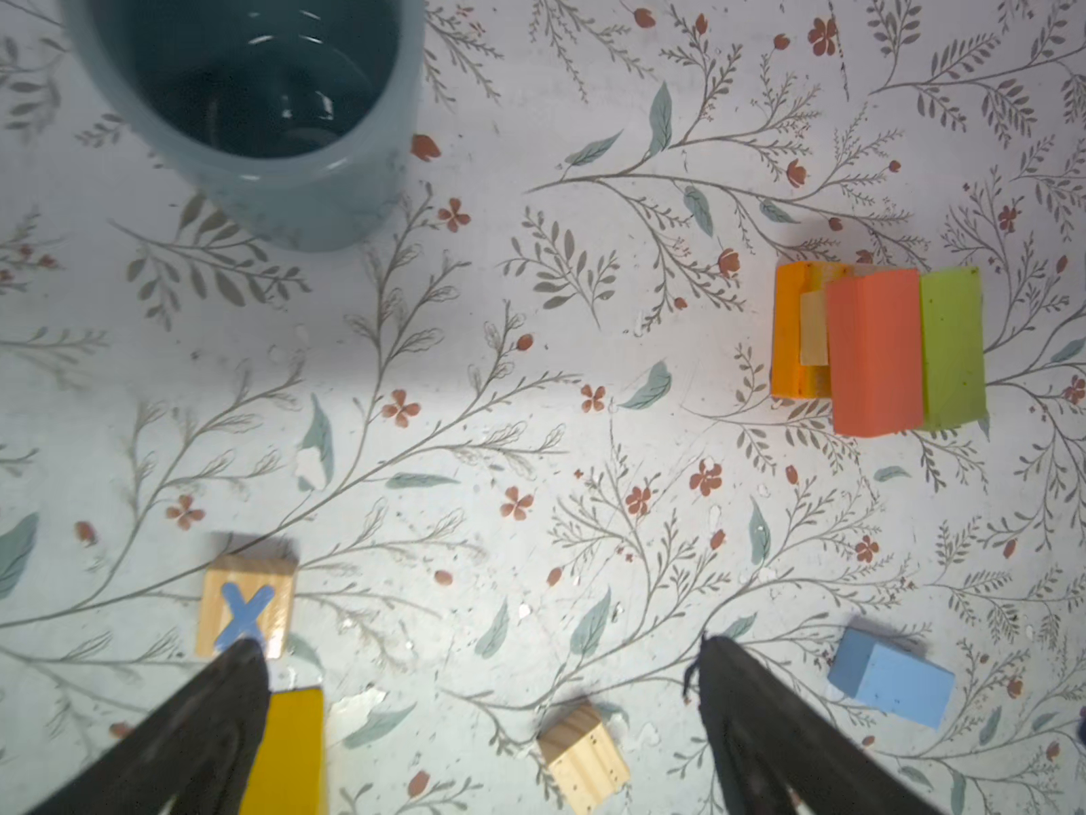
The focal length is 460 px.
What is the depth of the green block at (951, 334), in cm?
17.6
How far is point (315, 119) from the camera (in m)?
0.169
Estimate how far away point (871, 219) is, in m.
0.228
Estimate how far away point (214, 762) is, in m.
0.077
